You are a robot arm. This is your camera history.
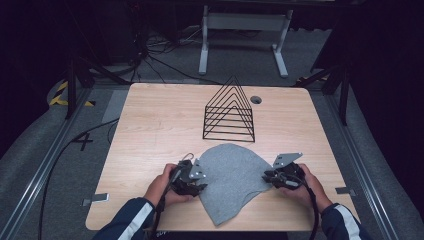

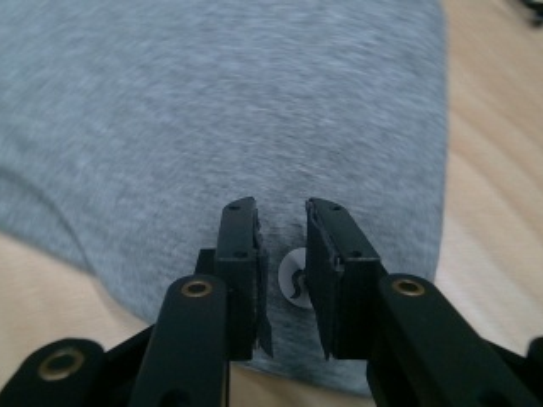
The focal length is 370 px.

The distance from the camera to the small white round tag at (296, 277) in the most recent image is 9 cm.
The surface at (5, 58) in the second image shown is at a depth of 13 cm.
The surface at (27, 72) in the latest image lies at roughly 13 cm from the camera.
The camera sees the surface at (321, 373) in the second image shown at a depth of 9 cm.
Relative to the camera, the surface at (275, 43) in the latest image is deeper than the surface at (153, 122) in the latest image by 3 cm.
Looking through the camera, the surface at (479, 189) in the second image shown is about 13 cm away.
